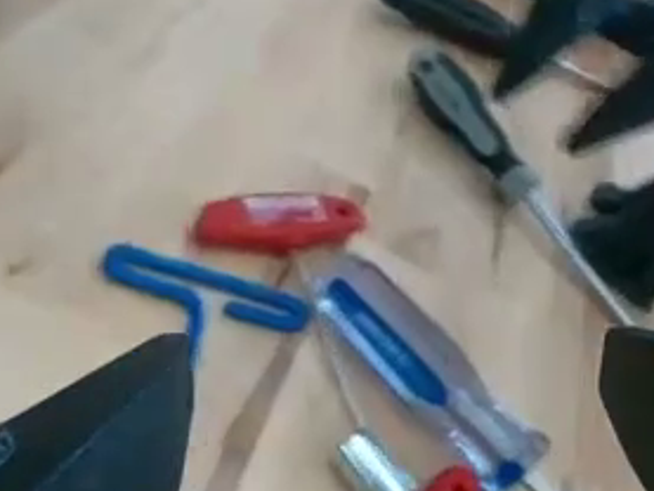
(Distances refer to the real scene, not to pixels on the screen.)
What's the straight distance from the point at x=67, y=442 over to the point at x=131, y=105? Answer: 28.7 cm
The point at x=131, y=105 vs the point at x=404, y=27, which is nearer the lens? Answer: the point at x=131, y=105
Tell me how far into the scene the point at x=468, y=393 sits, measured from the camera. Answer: 28.3 cm
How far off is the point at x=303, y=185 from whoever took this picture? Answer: 35.3 cm
